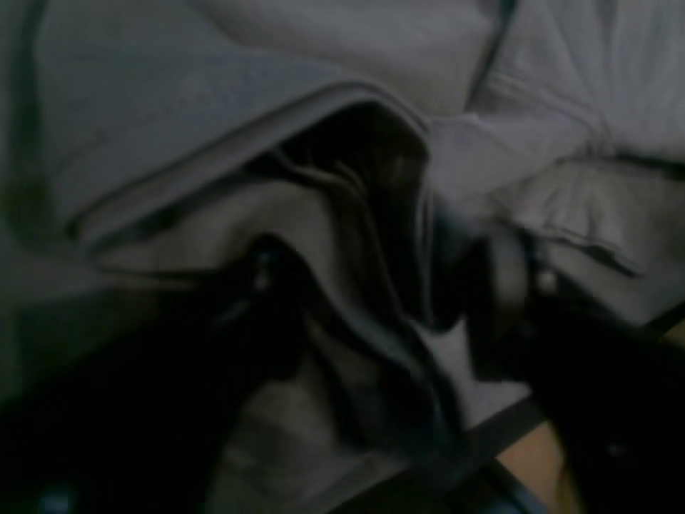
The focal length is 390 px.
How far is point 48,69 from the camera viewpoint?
0.083 metres

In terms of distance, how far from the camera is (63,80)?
0.083 m

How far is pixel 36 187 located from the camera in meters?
0.085

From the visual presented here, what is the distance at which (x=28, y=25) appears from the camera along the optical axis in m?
0.082

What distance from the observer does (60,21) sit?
8.3 cm

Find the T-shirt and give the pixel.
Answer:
(374, 213)

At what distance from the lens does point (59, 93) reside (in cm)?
8.3

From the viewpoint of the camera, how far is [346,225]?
10.1cm

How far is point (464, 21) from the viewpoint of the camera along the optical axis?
11.3 cm
